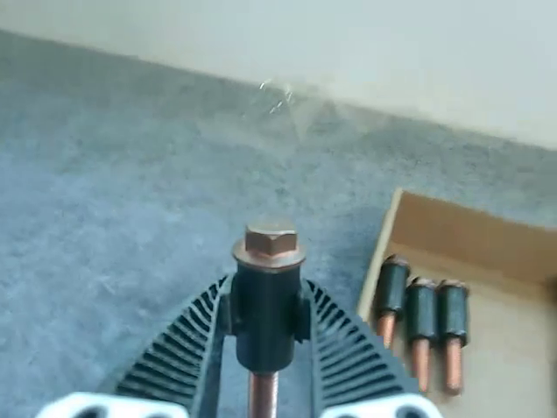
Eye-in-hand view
**Which one is closer up, point <341, 386> or the plastic bag at pixel <283, 97>?**
Point <341, 386>.

**Point <264, 260> closer than 200 mm to the lens?**
Yes.

**distance from camera to point <264, 373>? Measure in mm.**
About 126 mm.

**Can you tell me which is farther away, point <303, 392> or point <436, 157>?**
Point <436, 157>.

